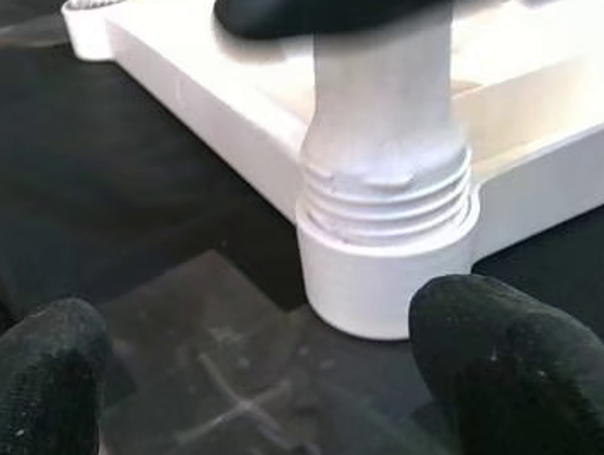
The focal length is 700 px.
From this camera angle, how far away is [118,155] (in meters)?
0.347

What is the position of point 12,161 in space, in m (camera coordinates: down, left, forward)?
(-0.035, 0.154, 0.354)

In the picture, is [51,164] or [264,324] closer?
[264,324]

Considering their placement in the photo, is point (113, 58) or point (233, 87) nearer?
point (233, 87)

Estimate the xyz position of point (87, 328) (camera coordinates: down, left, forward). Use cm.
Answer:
(1.3, 2.8, 9.0)

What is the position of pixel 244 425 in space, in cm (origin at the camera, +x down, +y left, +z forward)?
(5.8, 1.7, 20.4)

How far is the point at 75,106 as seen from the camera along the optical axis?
401 millimetres

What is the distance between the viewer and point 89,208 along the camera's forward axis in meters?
0.308

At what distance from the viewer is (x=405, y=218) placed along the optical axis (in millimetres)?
209

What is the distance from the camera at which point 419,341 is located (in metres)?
0.101

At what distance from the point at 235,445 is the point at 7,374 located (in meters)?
0.133

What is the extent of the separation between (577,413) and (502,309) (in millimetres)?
18

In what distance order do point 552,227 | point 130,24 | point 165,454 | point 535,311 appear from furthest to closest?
point 130,24 > point 552,227 > point 165,454 > point 535,311

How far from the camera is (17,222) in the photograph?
0.303m

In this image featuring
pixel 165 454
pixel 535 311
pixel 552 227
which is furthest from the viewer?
pixel 552 227

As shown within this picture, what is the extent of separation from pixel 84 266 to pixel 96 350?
0.634ft

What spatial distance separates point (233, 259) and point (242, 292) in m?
0.021

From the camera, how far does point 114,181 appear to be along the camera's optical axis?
1.070 ft

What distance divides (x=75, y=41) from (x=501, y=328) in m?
0.432

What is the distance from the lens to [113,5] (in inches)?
17.70

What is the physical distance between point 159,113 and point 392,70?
8.89 inches

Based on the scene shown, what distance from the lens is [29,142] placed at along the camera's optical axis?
368 mm

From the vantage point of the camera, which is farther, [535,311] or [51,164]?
[51,164]
